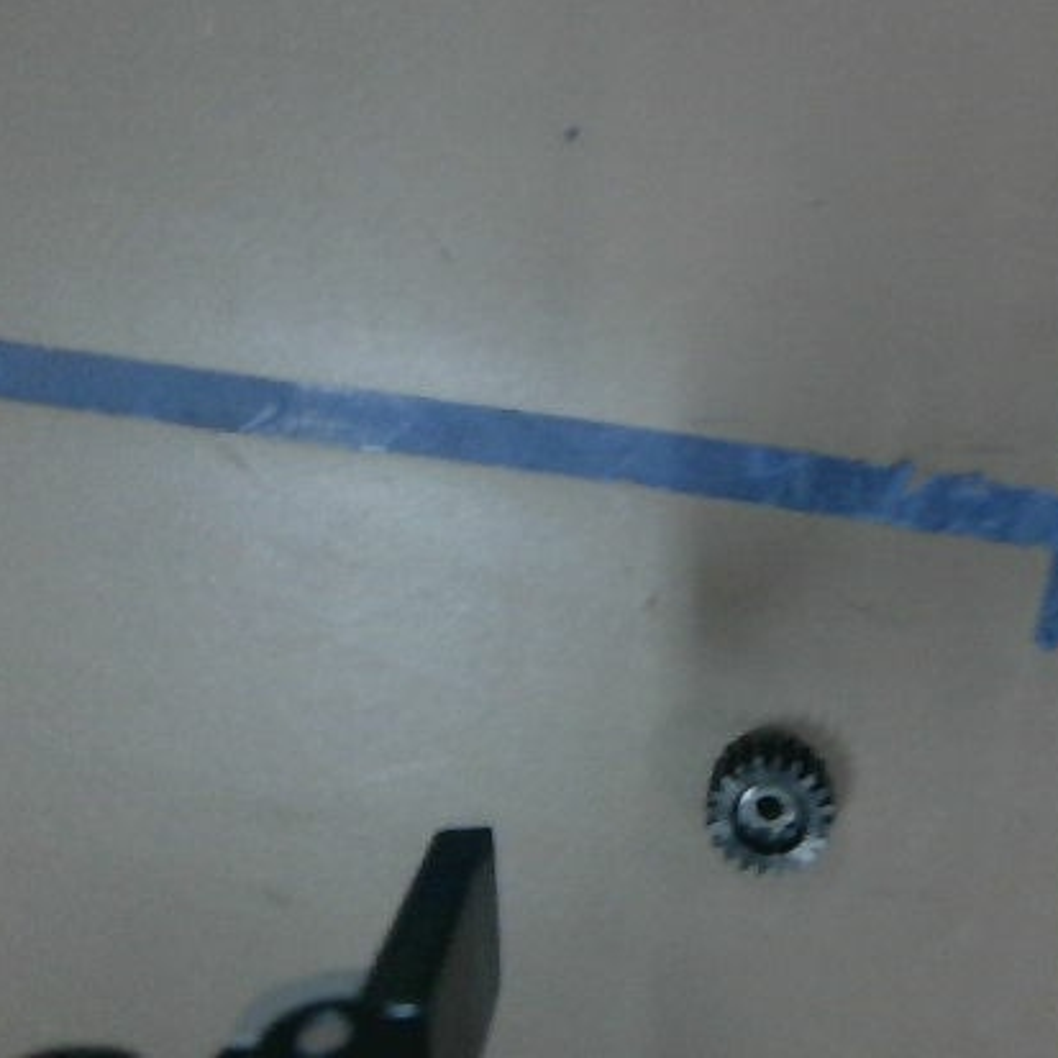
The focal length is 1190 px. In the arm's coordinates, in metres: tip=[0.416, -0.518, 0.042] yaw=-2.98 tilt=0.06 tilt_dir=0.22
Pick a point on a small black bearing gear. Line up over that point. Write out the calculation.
Small black bearing gear: at (769, 782)
Spot straight below the gripper: (777, 756)
Error right in the image ≈ -0.002 m
Error up in the image ≈ -0.005 m
Image right, in the arm's axes = (cos(yaw), sin(yaw)) = (cos(-2.98), sin(-2.98)) = (-0.987, -0.161)
Image up, in the arm's axes = (-sin(yaw), cos(yaw)) = (0.161, -0.987)
Move = error right · image right + error up · image up = -0.002 · (-0.987, -0.161) + (-0.005) · (0.161, -0.987) = (0.001, 0.005) m
Goal = tip + move = (0.416, -0.518) + (0.001, 0.005) = (0.417, -0.513) m
Distance to move = √(0.001² + 0.005²) = 0.005 m
Lined up before the move (within 0.02 m)? 0.005 < 0.02, so yes
